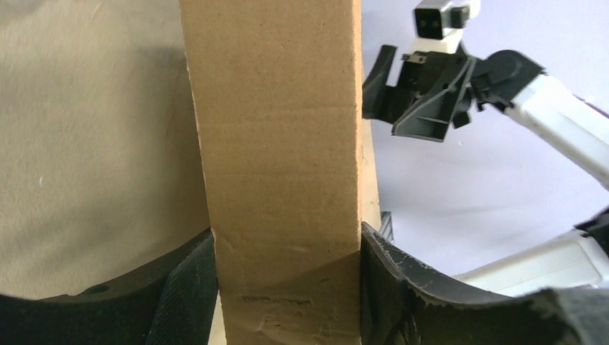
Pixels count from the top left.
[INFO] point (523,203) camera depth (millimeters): 616
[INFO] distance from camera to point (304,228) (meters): 0.110
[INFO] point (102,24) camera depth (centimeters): 17.1
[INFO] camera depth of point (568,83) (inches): 21.0
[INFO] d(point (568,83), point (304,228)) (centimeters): 64.7
